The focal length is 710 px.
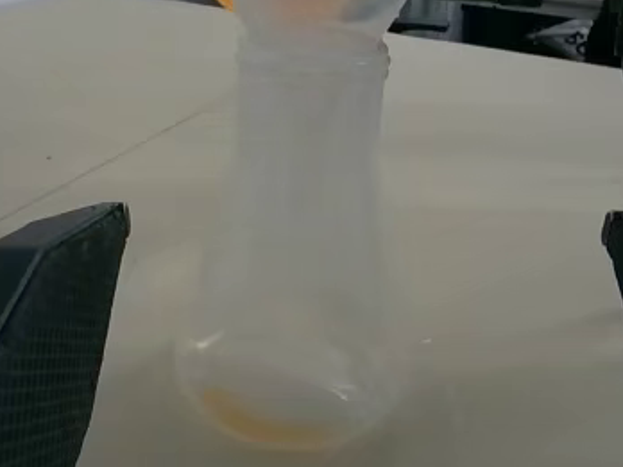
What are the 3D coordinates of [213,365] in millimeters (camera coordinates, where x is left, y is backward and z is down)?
(37, -271, 50)

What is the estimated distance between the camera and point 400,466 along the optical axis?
9.51 inches

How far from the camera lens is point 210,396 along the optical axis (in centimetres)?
25.9

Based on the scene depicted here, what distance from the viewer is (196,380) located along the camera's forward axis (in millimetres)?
265

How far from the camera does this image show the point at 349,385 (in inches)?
10.58

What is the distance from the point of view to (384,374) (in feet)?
0.906

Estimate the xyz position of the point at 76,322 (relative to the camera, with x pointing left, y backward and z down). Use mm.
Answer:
(27, -81, 10)

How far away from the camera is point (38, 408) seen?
0.231 ft

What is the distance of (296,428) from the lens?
9.85 inches

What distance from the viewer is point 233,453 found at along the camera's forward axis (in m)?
0.239

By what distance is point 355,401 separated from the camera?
0.263m
